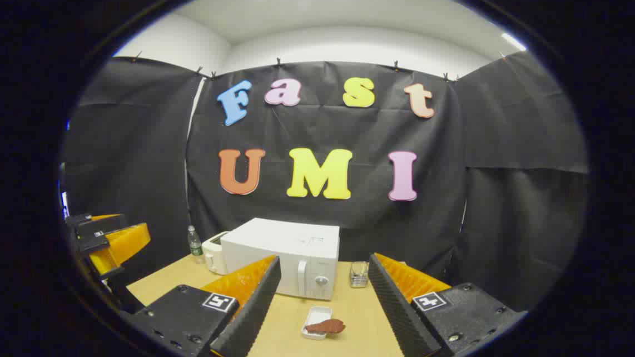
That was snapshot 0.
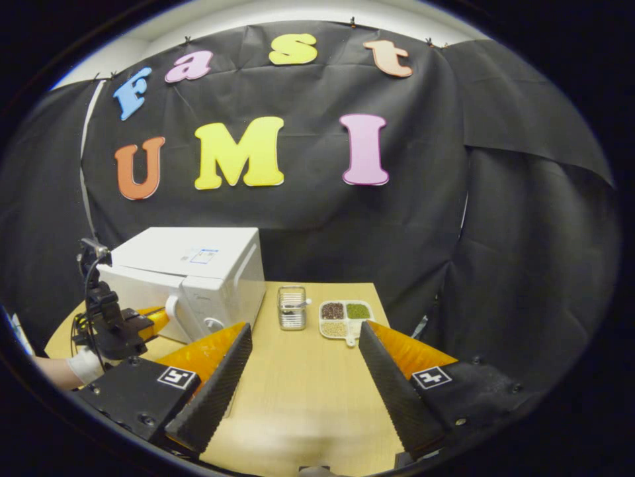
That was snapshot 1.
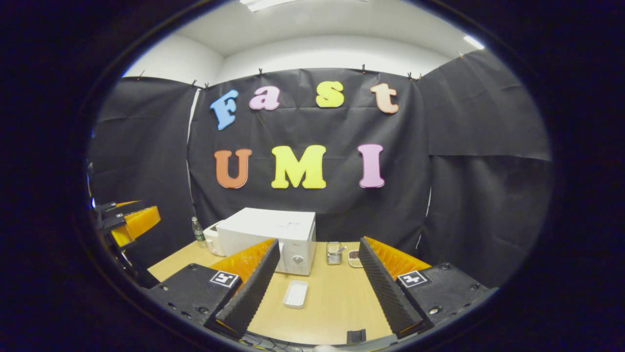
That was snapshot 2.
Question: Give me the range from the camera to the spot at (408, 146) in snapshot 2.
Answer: 899mm

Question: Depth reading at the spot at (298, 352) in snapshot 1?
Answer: 442mm

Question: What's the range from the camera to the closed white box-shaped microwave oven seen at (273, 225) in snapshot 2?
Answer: 629mm

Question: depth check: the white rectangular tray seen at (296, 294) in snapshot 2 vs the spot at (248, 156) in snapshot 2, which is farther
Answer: The spot at (248, 156) in snapshot 2

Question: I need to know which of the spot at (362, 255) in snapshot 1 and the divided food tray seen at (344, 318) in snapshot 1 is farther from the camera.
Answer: The spot at (362, 255) in snapshot 1

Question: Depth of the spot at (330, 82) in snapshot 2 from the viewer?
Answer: 924mm

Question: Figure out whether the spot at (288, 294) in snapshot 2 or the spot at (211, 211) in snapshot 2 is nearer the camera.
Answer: The spot at (288, 294) in snapshot 2

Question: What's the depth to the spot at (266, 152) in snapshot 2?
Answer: 1016mm

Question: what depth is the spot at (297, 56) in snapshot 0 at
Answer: 1004mm

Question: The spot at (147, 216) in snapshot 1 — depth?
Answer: 717mm

